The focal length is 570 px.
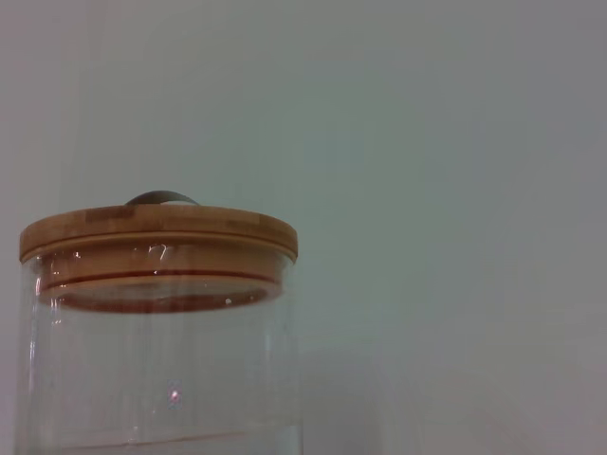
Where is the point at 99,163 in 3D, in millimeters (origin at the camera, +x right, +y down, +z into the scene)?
(-186, -58, 508)

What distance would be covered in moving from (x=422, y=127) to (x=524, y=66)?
0.089 m

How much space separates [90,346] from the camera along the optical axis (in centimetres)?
31.1

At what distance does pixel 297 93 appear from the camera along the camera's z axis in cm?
48.0

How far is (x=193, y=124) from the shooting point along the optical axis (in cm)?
49.4

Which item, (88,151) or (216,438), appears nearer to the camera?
(216,438)

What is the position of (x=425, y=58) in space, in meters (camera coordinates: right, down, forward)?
(0.092, -0.138, 0.464)

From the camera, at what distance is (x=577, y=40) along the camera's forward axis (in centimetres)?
44.1

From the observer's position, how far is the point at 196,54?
0.504m

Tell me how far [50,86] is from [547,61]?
42.7 cm

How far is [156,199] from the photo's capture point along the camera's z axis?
33.3 cm

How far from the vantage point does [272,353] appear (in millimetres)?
414

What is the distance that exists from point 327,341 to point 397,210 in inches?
4.52

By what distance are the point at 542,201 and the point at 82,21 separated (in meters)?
0.430

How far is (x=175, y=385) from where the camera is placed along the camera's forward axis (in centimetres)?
32.3

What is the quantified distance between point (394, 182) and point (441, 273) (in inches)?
3.14

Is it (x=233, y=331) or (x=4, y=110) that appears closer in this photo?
(x=233, y=331)

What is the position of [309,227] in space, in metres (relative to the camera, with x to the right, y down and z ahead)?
(0.000, -0.001, 0.458)

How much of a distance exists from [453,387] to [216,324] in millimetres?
178

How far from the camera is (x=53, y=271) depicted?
0.929 ft
